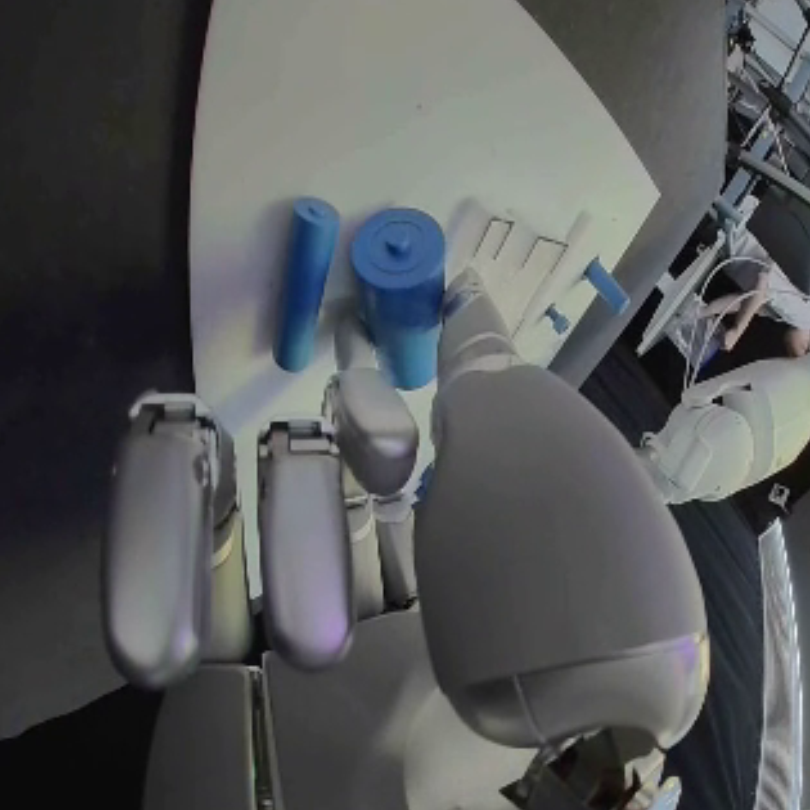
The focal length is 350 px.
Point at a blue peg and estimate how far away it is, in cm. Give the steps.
Position in the image: (304, 281)
Edges: (289, 371), (319, 201)
Size in the image = √((319 - 289)² + (371 - 201)²) = 173 px
Real size ≈ 4.9 cm
Depth = focal length × real size / size in the image = 350 × 4.9 / 173 = 9.9 cm
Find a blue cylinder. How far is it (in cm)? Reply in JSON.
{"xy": [405, 291], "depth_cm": 10.6}
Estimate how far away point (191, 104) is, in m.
0.060
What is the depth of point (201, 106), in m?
0.060
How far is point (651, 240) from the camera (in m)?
0.374
